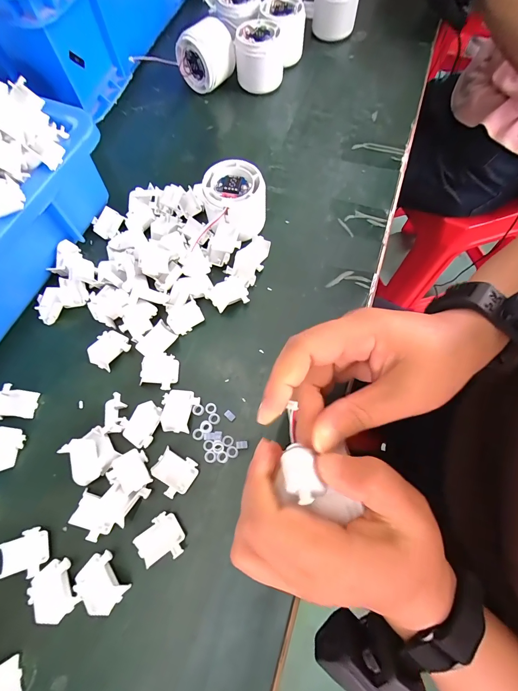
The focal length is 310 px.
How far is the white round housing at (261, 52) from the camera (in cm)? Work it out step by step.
Opposite edges: (256, 19), (262, 95)
Physical size ≈ 9.5 cm
Apparent size = √((262 − 256)² + (95 − 19)²) = 76 px
Depth = focal length × physical size ÷ apparent size = 310 × 9.5 ÷ 76 = 38.8 cm
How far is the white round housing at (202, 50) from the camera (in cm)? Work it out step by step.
Opposite edges: (188, 27), (223, 82)
Physical size ≈ 8.0 cm
Apparent size = √((223 − 188)² + (82 − 27)²) = 65 px
Depth = focal length × physical size ÷ apparent size = 310 × 8.0 ÷ 65 = 38.2 cm
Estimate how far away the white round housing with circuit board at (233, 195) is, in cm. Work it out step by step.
Opposite edges: (242, 159), (242, 241)
Physical size ≈ 7.9 cm
Apparent size = 241 − 159 = 82 px
Depth = focal length × physical size ÷ apparent size = 310 × 7.9 ÷ 82 = 29.9 cm
